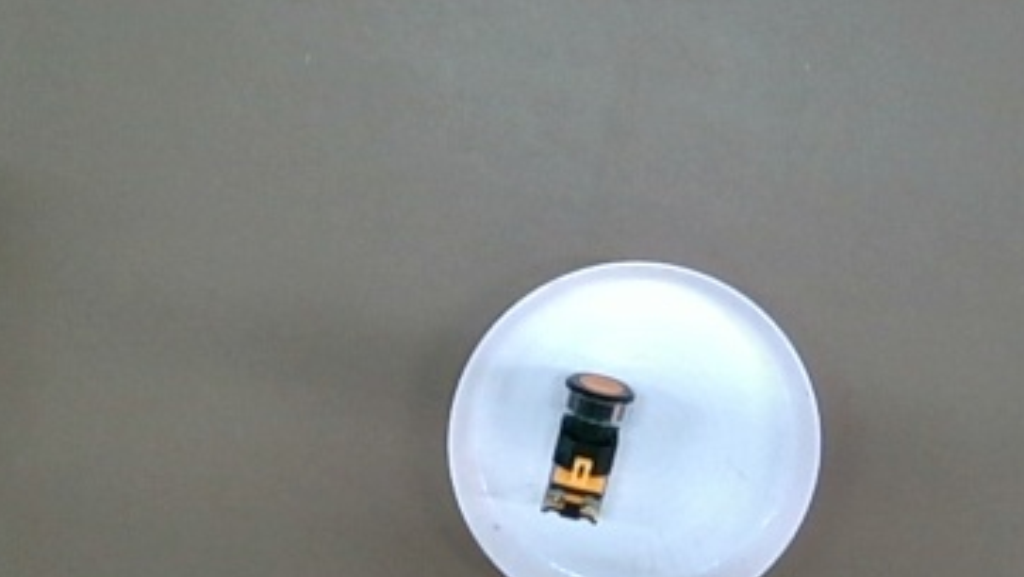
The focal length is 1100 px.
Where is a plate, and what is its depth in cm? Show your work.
Location: (719, 436)
Edges: (448, 444), (818, 444)
Span in the image = 818 - 448 = 370 px
Actual span ≈ 18.6 cm
Distance = focal length · actual span / span in the image = 1100 · 18.6 / 370 = 55.3 cm
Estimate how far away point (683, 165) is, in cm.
53.5
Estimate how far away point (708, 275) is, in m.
0.545
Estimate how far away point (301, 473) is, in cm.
57.2
